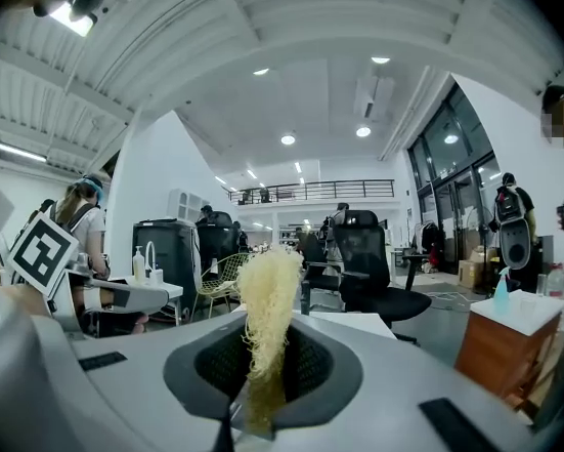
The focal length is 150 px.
For the sponge at (x=267, y=292) versus pixel (x=210, y=250), closer to the camera is the sponge at (x=267, y=292).
For pixel (x=166, y=127) versus pixel (x=214, y=113), closer to the camera is pixel (x=166, y=127).
For pixel (x=357, y=236) versus pixel (x=276, y=202), closer to the camera is pixel (x=357, y=236).
For pixel (x=260, y=360) versus pixel (x=330, y=155), closer to the camera is pixel (x=260, y=360).
